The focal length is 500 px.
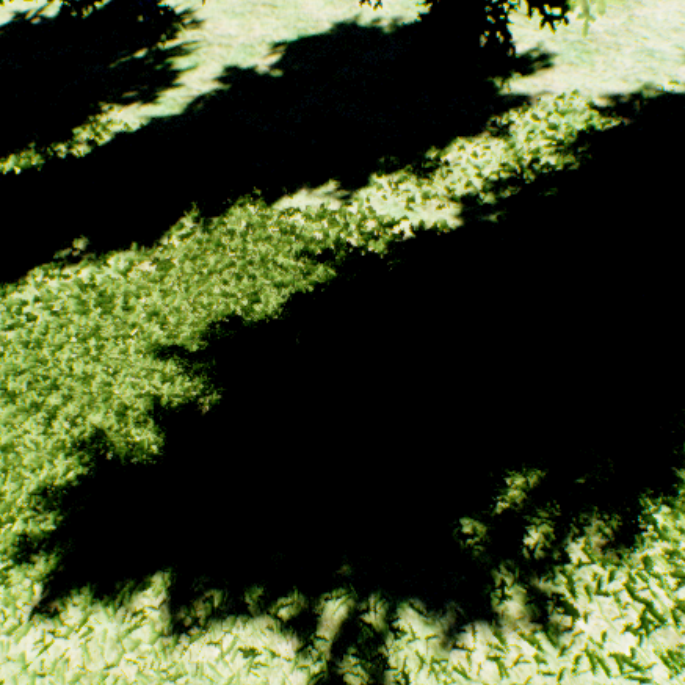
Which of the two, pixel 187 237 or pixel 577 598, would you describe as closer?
pixel 577 598

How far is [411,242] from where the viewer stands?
5028mm

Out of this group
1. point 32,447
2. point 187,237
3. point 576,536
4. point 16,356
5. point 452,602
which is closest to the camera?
point 452,602

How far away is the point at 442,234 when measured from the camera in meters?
5.27

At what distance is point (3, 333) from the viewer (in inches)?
178

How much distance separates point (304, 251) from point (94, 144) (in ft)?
13.0

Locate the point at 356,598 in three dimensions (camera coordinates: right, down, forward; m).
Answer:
(0.08, 1.60, 3.06)

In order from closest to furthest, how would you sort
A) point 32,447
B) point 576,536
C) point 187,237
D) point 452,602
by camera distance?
1. point 452,602
2. point 576,536
3. point 32,447
4. point 187,237

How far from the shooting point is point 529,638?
2847 mm

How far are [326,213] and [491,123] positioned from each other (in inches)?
102

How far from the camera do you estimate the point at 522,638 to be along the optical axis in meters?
2.81

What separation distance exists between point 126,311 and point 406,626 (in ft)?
11.8

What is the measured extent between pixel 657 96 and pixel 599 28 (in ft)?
5.43

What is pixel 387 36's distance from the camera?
787 centimetres

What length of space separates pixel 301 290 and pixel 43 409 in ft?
7.91

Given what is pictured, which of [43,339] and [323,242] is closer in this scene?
[43,339]

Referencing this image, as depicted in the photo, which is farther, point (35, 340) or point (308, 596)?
point (35, 340)

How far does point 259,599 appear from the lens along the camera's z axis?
3061 millimetres

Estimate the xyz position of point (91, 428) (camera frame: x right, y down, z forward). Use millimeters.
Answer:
(-2012, 690, 3806)

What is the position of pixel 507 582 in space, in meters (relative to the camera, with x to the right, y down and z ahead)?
(0.99, 1.47, 3.09)

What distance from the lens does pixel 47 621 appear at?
2970mm

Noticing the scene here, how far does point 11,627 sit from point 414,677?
2.49 meters

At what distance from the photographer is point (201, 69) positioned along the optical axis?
26.0 ft
